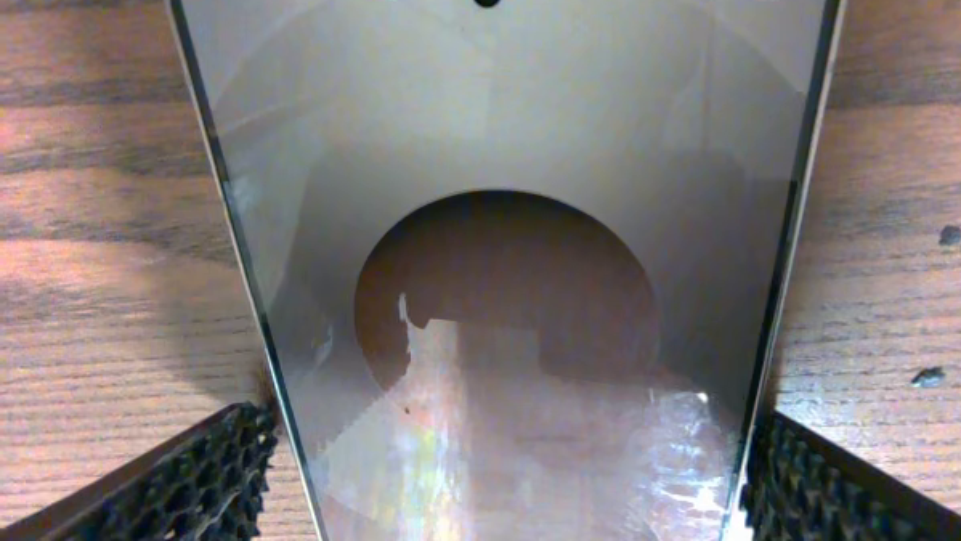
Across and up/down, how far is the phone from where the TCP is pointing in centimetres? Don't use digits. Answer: zero centimetres to the right / three centimetres up
